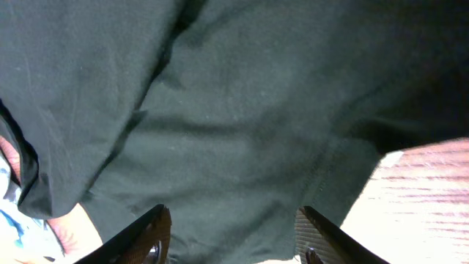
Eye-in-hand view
How much left-right adjustment before the fingers are lined up with the dark fabric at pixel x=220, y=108?
=> Just about 0.008 m to the left.
Wrist camera view: which way, up or down, to aim the gripper at the dark fabric?
=> Shift up, then it points at the dark fabric.
Determine the axial distance between the fingertips and the dark fabric.
=> Estimated 0.074 m.
